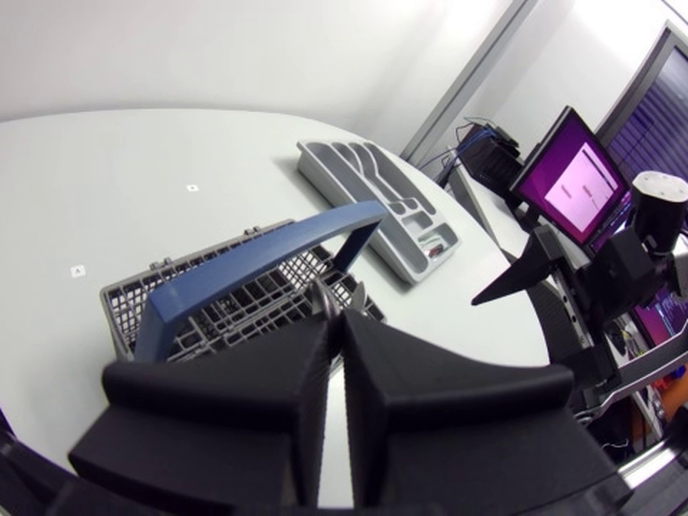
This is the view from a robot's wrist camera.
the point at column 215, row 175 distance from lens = 51cm
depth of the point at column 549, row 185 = 117cm
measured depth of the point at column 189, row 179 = 47cm
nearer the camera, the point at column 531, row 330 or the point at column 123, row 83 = The point at column 123, row 83
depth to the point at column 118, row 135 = 44cm
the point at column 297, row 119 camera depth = 83cm
